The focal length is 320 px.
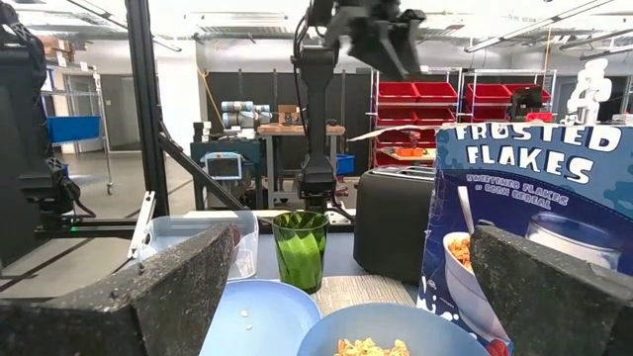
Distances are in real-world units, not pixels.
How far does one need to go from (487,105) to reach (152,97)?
3.645m

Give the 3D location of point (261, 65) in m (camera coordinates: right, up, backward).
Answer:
(-0.788, 1.583, -4.459)

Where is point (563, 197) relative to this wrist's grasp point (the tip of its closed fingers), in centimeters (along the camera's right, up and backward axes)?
(17.9, 0.4, -13.5)

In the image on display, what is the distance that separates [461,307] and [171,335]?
0.329m

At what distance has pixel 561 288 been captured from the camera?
6.9cm

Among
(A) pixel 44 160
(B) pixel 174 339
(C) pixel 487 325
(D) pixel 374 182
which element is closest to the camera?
(B) pixel 174 339

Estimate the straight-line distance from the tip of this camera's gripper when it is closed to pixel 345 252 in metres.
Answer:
0.545

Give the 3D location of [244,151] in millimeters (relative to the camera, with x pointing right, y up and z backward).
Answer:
(-600, 221, -2620)

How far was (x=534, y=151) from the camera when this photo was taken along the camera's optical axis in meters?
0.260

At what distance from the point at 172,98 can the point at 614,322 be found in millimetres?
5043

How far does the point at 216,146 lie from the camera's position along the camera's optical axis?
2569 mm

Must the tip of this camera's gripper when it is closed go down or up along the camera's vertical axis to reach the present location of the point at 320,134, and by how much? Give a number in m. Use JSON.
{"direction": "up", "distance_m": 0.114}

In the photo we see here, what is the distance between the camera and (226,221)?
66.4 centimetres

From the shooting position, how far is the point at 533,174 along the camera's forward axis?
26.4cm

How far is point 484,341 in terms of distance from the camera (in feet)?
1.002

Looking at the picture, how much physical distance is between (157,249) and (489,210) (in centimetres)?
56.2

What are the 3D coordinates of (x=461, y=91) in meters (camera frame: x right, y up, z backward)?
(1.602, 0.974, -3.543)

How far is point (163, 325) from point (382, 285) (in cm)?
49.9

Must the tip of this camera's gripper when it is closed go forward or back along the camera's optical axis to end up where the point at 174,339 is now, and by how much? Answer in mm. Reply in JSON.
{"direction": "back", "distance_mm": 37}

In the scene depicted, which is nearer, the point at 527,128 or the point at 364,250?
the point at 527,128

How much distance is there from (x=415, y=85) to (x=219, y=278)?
3689 millimetres

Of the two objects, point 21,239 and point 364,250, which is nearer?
point 364,250

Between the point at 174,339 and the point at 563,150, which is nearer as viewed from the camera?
the point at 174,339

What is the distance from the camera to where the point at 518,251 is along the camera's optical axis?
81mm

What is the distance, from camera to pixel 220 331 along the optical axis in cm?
40.2

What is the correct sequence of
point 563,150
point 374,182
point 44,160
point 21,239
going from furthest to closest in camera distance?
point 21,239 → point 44,160 → point 374,182 → point 563,150

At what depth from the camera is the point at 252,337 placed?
1.282 feet
